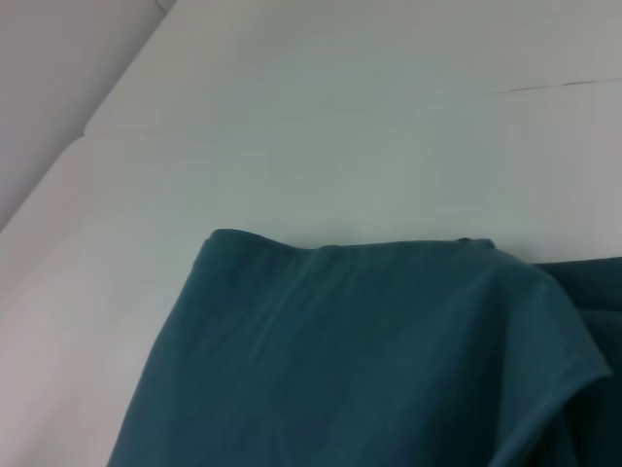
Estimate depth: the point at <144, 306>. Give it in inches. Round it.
About 17 in
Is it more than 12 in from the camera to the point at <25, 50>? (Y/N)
Y
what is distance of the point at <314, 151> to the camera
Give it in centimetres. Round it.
About 43 cm
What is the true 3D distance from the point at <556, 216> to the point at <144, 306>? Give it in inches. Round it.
About 11 in
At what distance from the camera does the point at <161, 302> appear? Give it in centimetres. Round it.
About 43 cm
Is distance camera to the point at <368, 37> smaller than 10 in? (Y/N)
N
